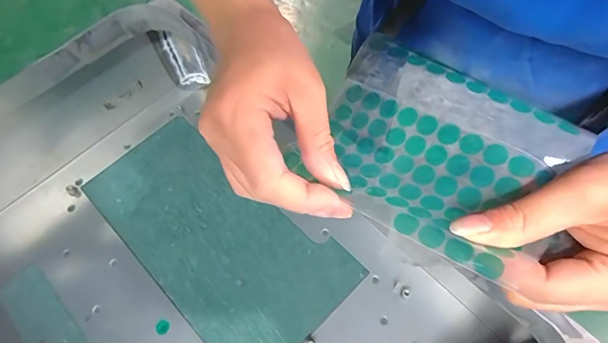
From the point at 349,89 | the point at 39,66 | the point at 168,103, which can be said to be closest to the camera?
the point at 349,89

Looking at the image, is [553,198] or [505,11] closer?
[553,198]

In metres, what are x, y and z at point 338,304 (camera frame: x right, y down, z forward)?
(0.031, 0.117, 0.345)

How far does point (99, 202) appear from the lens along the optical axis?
398mm

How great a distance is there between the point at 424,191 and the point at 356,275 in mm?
169

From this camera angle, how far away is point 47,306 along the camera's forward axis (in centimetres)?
36.0

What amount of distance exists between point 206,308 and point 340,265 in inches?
4.95

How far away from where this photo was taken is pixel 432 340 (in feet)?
1.075

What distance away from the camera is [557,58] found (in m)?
0.326

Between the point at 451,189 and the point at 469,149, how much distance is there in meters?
0.023

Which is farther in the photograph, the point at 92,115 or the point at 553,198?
the point at 92,115

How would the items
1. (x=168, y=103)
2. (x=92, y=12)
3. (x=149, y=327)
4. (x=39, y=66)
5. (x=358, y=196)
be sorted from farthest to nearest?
(x=92, y=12)
(x=168, y=103)
(x=149, y=327)
(x=39, y=66)
(x=358, y=196)

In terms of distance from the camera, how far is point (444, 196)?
205 millimetres

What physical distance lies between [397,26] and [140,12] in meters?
0.226

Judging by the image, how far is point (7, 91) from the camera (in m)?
0.305

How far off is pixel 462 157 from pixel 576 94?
208 mm

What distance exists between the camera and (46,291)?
0.365 meters

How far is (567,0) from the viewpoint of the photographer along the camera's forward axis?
0.222 m

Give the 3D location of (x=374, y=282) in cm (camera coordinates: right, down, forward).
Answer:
(6.3, 10.0, 35.1)

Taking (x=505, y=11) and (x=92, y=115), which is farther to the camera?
(x=92, y=115)

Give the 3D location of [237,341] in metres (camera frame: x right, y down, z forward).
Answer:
(-0.057, 0.145, 0.334)

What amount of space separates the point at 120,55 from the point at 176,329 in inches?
10.41

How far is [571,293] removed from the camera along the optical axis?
157 mm
